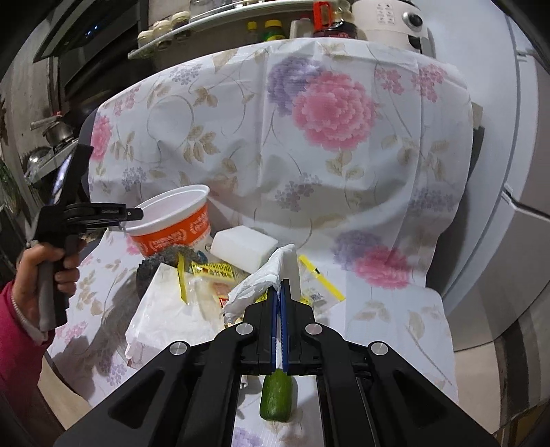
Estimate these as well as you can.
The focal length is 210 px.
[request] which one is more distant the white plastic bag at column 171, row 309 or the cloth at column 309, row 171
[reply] the cloth
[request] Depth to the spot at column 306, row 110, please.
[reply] approximately 24.1 cm
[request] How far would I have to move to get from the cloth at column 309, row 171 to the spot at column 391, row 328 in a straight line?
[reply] approximately 23.3 cm
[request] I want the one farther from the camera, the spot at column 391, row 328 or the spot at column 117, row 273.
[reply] the spot at column 117, row 273
